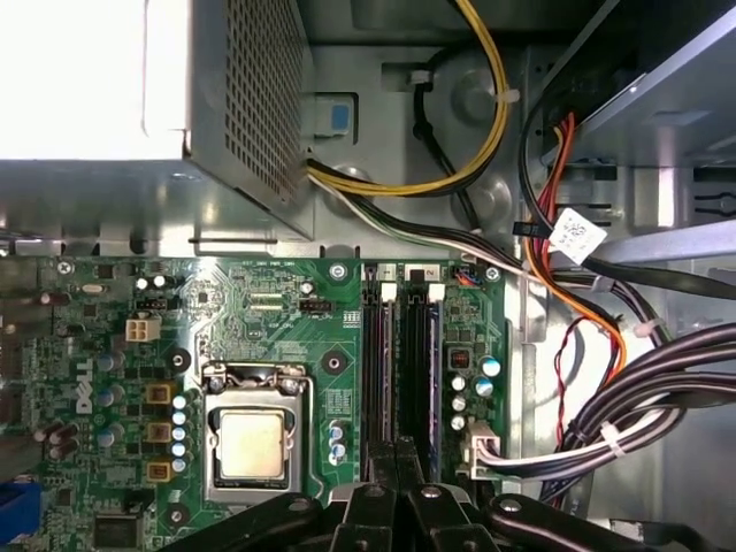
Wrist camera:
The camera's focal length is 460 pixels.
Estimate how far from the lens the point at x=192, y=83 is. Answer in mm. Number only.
77
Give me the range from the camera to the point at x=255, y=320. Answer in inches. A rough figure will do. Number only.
9
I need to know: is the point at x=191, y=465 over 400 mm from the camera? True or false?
False.
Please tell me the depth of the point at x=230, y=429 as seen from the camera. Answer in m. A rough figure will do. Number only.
0.21
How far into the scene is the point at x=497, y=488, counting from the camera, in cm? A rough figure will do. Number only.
20
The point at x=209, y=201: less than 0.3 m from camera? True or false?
True.
